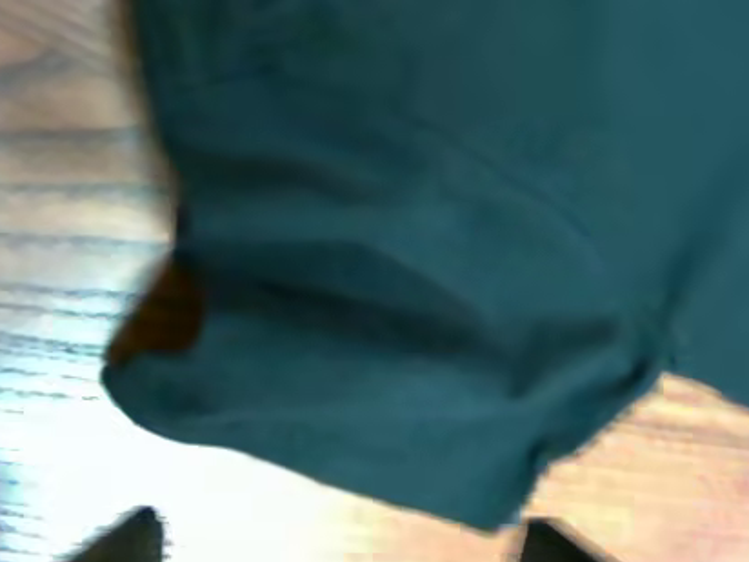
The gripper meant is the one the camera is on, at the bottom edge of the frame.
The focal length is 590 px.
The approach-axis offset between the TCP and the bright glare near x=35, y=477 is 59 mm.
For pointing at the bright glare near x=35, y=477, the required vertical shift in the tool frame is down.
